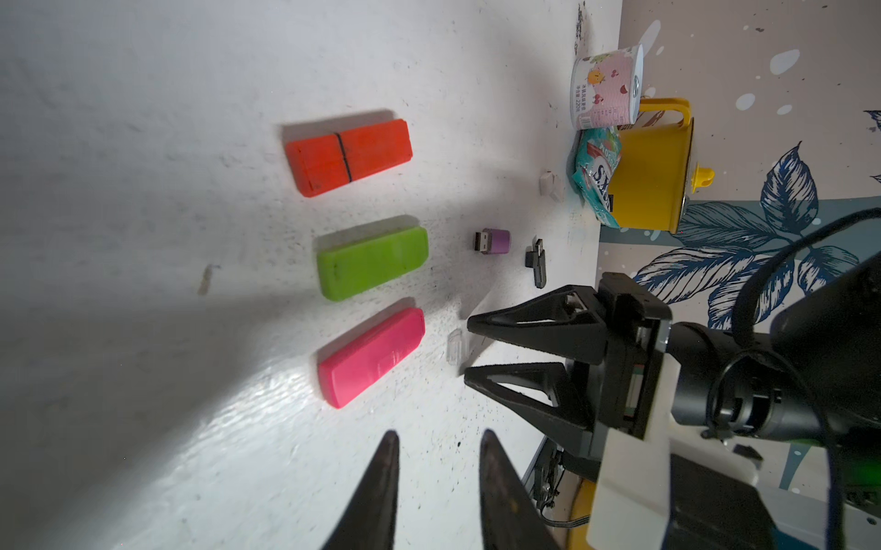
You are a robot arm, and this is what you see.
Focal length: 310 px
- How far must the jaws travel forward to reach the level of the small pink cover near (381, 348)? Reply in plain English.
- 0.044 m along the approach axis.
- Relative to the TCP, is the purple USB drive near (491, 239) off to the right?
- yes
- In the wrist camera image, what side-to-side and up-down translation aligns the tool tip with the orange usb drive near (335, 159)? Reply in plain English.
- The move is 0.036 m to the left and 0.072 m up.
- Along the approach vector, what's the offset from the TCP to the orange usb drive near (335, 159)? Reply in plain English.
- Around 0.049 m to go.
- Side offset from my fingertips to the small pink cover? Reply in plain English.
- About 0.025 m to the left, I think.
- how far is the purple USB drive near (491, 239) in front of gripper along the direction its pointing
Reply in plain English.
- Still 0.136 m.
